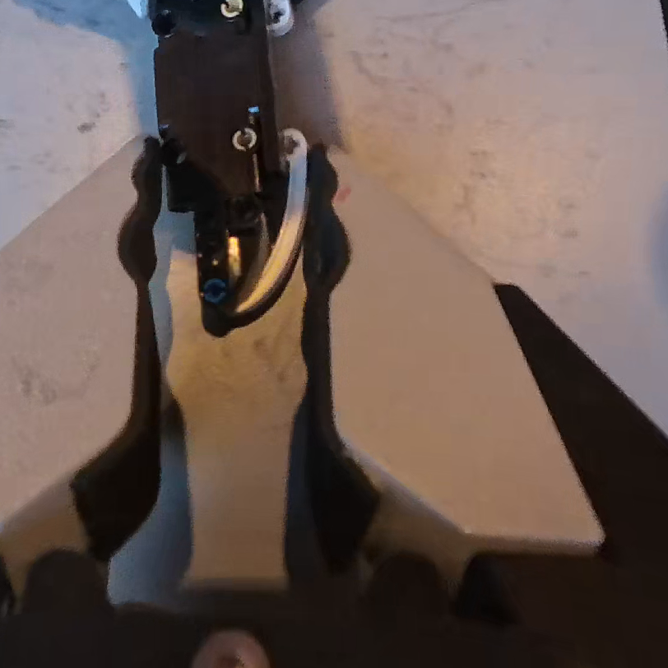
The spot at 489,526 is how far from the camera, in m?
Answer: Approximately 0.071 m
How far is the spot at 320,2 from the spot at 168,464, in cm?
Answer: Approximately 11.7 cm
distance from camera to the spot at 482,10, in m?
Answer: Approximately 0.164 m
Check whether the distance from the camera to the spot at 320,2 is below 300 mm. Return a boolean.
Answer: True
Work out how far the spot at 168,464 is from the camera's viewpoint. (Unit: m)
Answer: Approximately 0.145 m
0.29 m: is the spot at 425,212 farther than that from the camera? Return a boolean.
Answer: False
